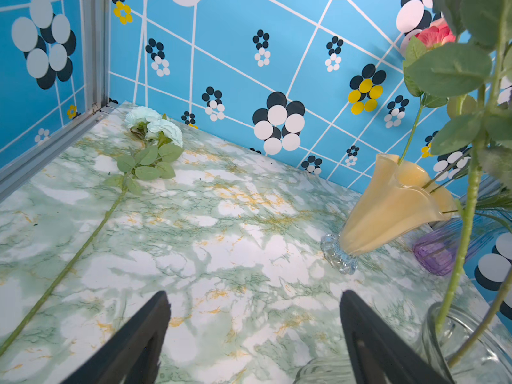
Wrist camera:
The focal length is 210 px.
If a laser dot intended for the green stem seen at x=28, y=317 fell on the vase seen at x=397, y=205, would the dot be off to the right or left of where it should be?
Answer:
Right.
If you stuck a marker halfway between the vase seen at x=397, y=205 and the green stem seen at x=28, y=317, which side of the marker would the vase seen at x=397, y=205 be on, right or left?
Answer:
Right.
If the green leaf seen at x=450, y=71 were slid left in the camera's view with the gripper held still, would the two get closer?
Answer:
Yes.
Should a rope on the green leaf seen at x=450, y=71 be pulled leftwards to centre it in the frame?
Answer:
Yes.
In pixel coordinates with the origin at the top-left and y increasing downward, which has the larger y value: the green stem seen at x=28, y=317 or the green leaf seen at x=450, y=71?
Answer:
The green stem.
